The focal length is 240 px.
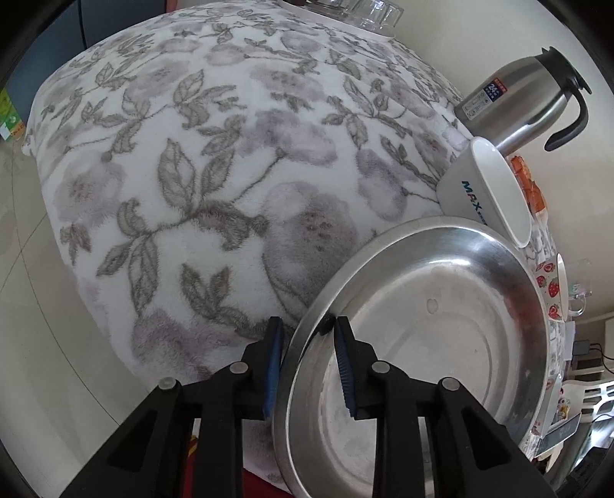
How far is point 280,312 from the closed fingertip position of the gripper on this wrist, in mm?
16

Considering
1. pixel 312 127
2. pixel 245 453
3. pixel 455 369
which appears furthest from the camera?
pixel 312 127

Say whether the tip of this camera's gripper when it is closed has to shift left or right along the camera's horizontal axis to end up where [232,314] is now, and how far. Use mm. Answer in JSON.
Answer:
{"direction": "left", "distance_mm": 39}

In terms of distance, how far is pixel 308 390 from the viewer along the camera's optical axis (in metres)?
0.111

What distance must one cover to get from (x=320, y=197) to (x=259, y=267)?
62 millimetres

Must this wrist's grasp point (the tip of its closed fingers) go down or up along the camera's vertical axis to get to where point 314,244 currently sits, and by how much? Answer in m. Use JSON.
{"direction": "up", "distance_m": 0.047}

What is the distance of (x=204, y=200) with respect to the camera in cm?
12.8

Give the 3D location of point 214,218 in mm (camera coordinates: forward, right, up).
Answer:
(128, -53, 26)

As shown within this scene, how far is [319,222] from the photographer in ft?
0.485

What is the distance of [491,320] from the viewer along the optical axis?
0.461ft

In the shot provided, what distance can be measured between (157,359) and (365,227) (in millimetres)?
154

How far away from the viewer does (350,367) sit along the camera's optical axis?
7.8cm

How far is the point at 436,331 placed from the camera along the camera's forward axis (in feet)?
0.449

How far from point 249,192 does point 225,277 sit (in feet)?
0.178

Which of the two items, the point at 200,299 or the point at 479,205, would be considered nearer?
the point at 200,299

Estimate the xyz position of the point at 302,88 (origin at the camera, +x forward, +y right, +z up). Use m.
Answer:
(0.176, -0.003, 0.164)

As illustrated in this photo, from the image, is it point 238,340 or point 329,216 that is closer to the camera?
point 238,340

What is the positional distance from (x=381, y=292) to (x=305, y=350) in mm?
61

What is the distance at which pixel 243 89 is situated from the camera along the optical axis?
0.156 metres

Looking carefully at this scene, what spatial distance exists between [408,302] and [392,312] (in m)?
0.014

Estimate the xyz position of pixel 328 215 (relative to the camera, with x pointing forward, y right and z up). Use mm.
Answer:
(151, 14, 32)

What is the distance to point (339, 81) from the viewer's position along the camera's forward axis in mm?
194

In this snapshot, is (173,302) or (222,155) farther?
(222,155)

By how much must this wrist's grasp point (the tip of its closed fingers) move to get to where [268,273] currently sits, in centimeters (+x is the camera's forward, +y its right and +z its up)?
(0.0, -2.1, 2.9)

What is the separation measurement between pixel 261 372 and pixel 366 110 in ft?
0.781

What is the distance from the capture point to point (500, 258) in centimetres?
13.3

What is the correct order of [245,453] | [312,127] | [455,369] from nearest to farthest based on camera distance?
[245,453] → [455,369] → [312,127]
